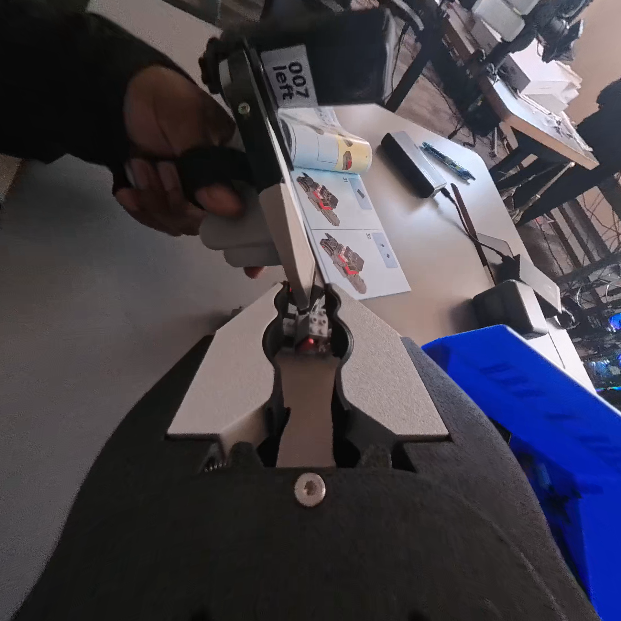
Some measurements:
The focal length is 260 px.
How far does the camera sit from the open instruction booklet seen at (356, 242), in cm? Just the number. 33.5
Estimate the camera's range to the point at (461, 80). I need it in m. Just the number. 1.061
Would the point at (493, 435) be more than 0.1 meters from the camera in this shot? No.
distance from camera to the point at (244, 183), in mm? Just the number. 146
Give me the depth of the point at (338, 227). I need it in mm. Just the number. 331
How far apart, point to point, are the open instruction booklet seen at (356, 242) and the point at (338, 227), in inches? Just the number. 1.1
